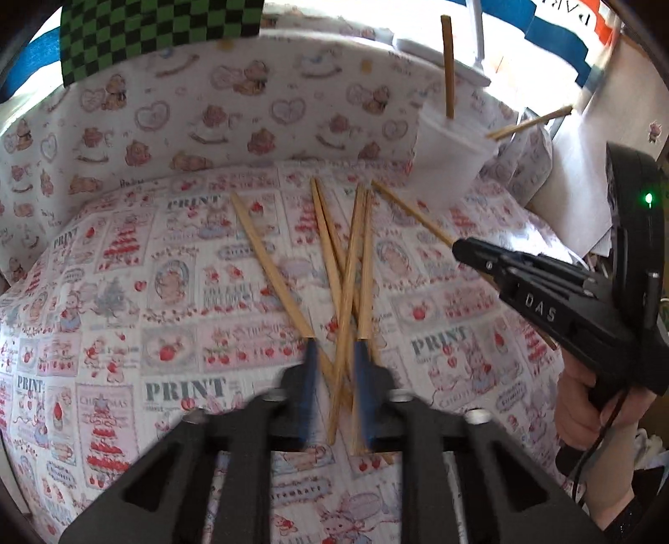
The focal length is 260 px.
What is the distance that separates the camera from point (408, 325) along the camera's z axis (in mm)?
177

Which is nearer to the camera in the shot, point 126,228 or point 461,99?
point 126,228

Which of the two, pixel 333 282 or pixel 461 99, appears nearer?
pixel 333 282

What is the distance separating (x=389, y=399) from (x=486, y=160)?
0.25 meters

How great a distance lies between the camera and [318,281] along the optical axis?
184 mm

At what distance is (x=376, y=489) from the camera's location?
0.11 m

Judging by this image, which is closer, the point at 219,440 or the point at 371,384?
the point at 219,440

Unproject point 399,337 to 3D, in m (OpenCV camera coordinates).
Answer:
(0.046, 0.040, 0.170)

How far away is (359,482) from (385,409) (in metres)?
0.08

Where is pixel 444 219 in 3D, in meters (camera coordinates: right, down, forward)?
(0.124, -0.066, 0.262)

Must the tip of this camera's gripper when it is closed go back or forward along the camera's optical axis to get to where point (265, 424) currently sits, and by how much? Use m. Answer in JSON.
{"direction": "back", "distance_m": 0.067}

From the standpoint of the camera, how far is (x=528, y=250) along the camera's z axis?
0.28 metres

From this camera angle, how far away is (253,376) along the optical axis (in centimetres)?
13.7

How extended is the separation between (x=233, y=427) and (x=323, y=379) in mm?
88

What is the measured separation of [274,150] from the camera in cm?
24.6

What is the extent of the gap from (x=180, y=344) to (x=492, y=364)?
0.23 meters

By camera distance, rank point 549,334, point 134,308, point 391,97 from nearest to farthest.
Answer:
point 549,334 < point 134,308 < point 391,97

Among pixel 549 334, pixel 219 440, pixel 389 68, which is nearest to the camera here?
pixel 219 440

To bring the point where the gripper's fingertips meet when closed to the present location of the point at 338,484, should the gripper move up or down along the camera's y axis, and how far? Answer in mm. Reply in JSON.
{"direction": "down", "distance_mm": 79}

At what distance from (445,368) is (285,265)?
0.454ft

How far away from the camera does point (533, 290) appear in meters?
0.10

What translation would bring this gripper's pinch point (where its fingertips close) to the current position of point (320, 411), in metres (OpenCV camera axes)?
(-0.007, 0.041, 0.003)

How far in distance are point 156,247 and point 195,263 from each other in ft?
0.14

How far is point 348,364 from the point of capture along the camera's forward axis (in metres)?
0.15

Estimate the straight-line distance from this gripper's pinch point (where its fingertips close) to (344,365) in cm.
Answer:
2.6

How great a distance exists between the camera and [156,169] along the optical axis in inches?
7.93

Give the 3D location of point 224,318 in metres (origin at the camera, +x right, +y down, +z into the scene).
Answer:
(-0.070, 0.025, 0.153)
